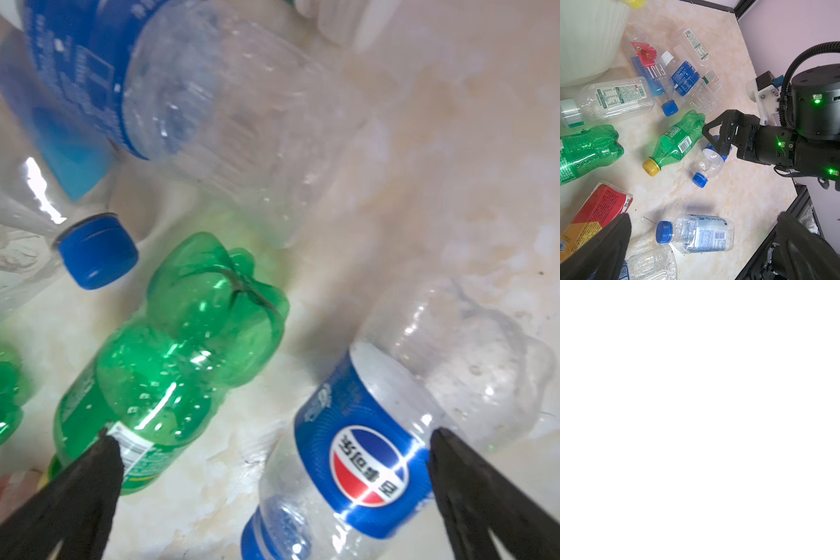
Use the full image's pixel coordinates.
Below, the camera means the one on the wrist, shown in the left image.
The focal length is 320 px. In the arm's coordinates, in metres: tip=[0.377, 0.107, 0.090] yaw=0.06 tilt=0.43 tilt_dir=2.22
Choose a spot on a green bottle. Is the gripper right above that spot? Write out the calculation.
Green bottle: at (178, 342)
Spot straight below the gripper: (306, 352)
Gap right in the image ≈ -0.041 m
Gap up in the image ≈ 0.020 m
Image right, in the arm's axes = (cos(yaw), sin(yaw)) = (cos(0.06), sin(0.06)) = (0.998, 0.060)
Image up, in the arm's axes = (-sin(yaw), cos(yaw)) = (-0.060, 0.998)
Move = gap right × image right + gap up × image up = -0.041 × (0.998, 0.060) + 0.020 × (-0.060, 0.998) = (-0.042, 0.018) m
Goal = tip + move = (0.377, 0.107) + (-0.042, 0.018) = (0.335, 0.125) m
Length of the move = √((-0.042)² + 0.018²) = 0.046 m
Lined up (within 0.02 m)? 0.046 ≥ 0.02, so no
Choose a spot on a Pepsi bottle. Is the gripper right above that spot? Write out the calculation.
Pepsi bottle: at (368, 464)
Spot straight below the gripper: (306, 352)
Gap right in the image ≈ 0.030 m
Gap up in the image ≈ -0.016 m
Image right, in the arm's axes = (cos(yaw), sin(yaw)) = (cos(0.06), sin(0.06)) = (0.998, 0.060)
Image up, in the arm's axes = (-sin(yaw), cos(yaw)) = (-0.060, 0.998)
Move = gap right × image right + gap up × image up = 0.030 × (0.998, 0.060) + (-0.016) × (-0.060, 0.998) = (0.031, -0.014) m
Goal = tip + move = (0.377, 0.107) + (0.031, -0.014) = (0.408, 0.093) m
Length of the move = √(0.031² + (-0.014)²) = 0.034 m
Lined up (within 0.02 m)? 0.034 ≥ 0.02, so no
